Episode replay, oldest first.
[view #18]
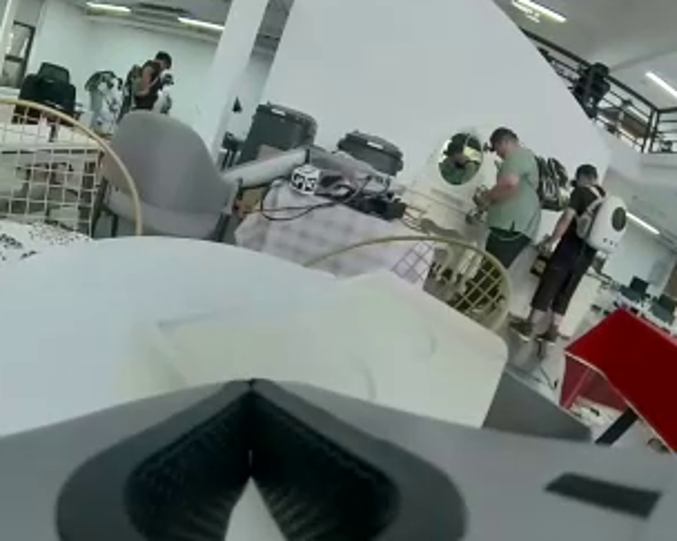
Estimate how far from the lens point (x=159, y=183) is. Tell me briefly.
Maybe 0.9 m.
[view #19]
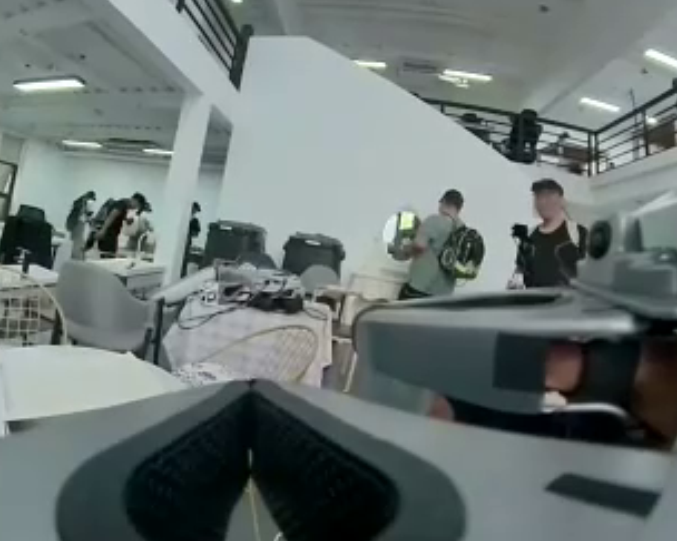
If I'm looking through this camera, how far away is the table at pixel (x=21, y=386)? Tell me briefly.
It's roughly 0.3 m from the lens.
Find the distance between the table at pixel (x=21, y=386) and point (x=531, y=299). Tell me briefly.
~0.6 m
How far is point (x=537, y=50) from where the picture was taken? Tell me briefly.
About 6.4 m from the camera.
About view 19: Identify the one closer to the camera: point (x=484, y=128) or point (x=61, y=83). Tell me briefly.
point (x=61, y=83)
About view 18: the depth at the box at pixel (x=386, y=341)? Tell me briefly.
Depth: 0.2 m.
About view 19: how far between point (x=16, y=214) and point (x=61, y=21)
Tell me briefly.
Just about 2.1 m.
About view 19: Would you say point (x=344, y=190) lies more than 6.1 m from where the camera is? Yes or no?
No
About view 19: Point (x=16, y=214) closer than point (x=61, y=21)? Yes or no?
No
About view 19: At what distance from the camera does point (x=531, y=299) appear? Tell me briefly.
Roughly 0.2 m.
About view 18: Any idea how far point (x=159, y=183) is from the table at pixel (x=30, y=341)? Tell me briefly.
Looks like 0.8 m.
